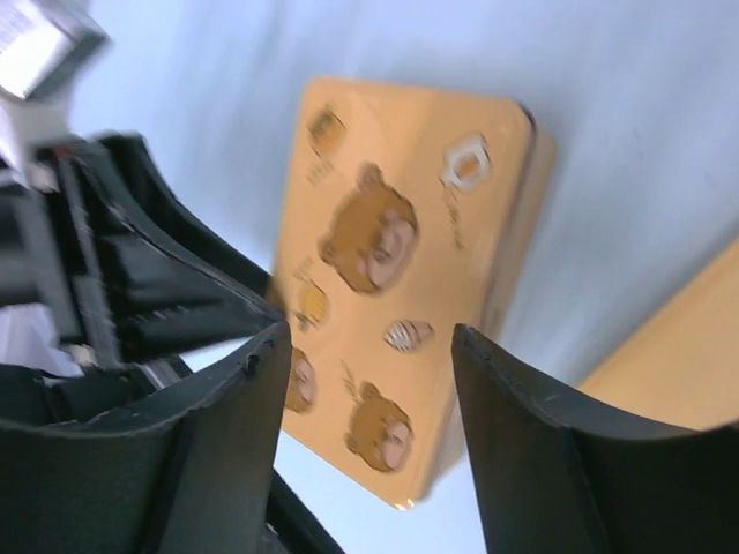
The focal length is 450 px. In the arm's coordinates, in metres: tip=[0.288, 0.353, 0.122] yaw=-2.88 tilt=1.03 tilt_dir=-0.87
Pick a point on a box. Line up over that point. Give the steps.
Box: at (417, 185)
Spot straight below the gripper: (442, 319)
Offset right in the image ≈ -0.009 m
Offset up in the image ≈ 0.057 m
Image right, in the arm's axes = (cos(yaw), sin(yaw)) = (cos(-2.88), sin(-2.88)) = (-0.966, -0.259)
Image up, in the arm's axes = (-sin(yaw), cos(yaw)) = (0.259, -0.966)
Move = offset right · image right + offset up · image up = -0.009 · (-0.966, -0.259) + 0.057 · (0.259, -0.966) = (0.023, -0.053) m
Goal = tip + move = (0.288, 0.353) + (0.023, -0.053) = (0.311, 0.300) m
Distance to move = √(0.023² + (-0.053)²) = 0.058 m
Lined up before moving (within 0.02 m)? 0.058 ≥ 0.02, so no
